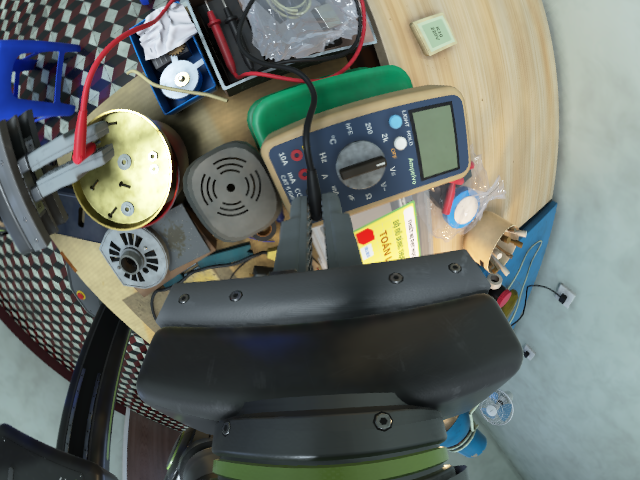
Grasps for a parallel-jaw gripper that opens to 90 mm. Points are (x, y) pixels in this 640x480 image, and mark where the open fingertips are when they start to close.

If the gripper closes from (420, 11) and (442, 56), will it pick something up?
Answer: Yes

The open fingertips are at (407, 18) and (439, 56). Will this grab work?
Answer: Yes

